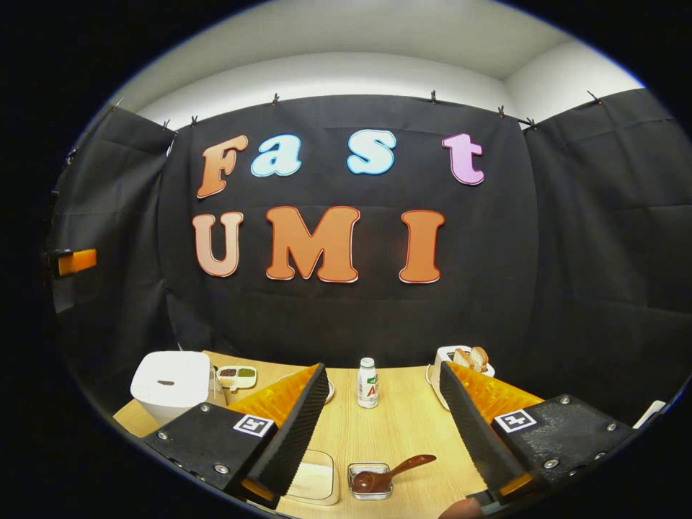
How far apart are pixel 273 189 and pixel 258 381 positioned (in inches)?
31.84

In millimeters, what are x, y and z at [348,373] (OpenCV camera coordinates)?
(-4, 470, 757)

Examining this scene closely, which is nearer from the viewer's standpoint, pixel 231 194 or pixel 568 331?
pixel 568 331

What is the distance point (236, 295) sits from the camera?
0.905 metres

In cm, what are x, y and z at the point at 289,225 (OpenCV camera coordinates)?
(-21.6, -14.5, 85.0)

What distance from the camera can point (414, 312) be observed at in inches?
32.50

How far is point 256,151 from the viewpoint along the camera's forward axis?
0.846m

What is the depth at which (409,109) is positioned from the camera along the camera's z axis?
767 mm

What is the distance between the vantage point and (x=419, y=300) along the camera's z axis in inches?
32.28

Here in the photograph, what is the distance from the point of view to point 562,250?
0.585 meters

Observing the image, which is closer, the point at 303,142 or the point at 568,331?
the point at 568,331

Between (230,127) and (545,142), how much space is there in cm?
147.0

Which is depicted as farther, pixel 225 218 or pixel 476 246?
pixel 225 218

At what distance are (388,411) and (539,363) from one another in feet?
2.172

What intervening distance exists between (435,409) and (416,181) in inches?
34.15

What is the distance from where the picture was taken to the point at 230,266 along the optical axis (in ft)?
2.933

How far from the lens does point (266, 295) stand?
0.886 metres

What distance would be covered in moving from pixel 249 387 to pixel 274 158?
967mm

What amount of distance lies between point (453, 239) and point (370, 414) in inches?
28.59

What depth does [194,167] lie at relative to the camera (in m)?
0.885

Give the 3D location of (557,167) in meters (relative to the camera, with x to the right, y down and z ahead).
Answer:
(0.834, -0.442, 0.567)
